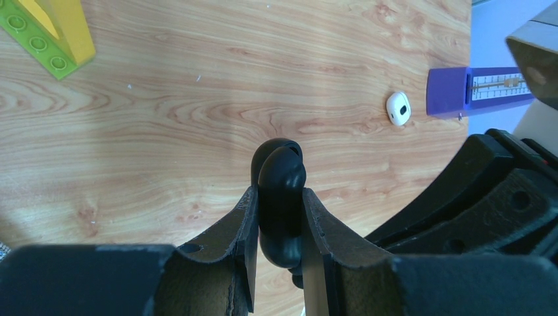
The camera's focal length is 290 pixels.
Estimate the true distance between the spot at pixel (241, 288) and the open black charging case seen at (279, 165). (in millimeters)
65 millimeters

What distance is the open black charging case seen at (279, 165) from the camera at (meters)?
0.132 meters

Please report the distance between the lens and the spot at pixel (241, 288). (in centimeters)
7.7 centimeters

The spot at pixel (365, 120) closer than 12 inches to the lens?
no

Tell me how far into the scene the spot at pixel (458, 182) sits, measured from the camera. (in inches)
5.5 inches

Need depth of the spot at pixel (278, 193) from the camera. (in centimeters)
13.1 centimeters

